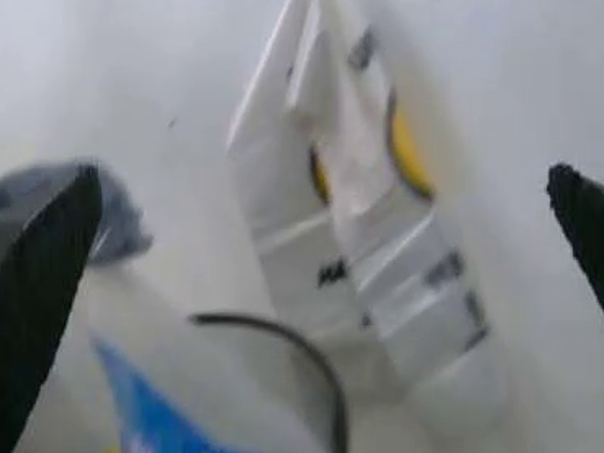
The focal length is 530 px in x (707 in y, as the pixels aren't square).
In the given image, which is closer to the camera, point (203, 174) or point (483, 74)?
point (483, 74)

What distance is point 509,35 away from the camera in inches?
17.98

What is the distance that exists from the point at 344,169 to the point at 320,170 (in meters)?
0.040

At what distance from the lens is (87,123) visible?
0.737 meters

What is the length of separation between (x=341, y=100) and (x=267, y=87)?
0.314ft

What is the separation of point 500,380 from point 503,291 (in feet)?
0.219

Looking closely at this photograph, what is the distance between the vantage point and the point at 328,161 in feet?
1.692

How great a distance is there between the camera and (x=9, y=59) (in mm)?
784

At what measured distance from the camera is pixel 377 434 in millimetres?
620

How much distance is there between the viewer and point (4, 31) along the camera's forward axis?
0.770 m

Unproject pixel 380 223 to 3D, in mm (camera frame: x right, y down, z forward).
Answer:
(70, -3, 486)

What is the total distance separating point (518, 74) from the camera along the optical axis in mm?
462

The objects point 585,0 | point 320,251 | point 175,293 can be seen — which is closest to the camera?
point 585,0

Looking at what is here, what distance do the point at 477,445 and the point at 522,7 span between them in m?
0.327

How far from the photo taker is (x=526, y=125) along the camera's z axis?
0.470m

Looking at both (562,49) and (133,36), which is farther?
(133,36)

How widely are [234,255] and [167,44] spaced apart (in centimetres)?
21.3

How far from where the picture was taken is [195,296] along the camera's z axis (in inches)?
28.52

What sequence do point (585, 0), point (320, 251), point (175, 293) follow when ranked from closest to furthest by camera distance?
point (585, 0)
point (320, 251)
point (175, 293)

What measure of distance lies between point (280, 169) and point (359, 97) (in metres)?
0.111

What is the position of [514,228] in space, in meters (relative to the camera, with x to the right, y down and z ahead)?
(0.193, 0.000, 0.498)

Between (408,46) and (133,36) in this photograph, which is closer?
(408,46)

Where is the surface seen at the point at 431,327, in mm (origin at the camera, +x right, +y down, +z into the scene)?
(116, 68, 495)
